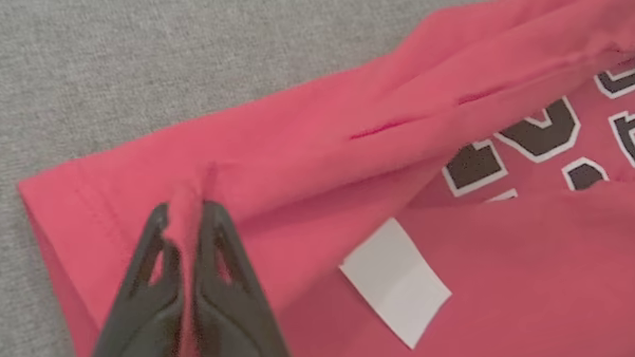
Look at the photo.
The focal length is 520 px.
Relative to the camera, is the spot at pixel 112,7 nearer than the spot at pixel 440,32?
yes
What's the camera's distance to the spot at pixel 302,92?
approximately 18.2 cm
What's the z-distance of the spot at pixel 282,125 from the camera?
approximately 17.4 cm
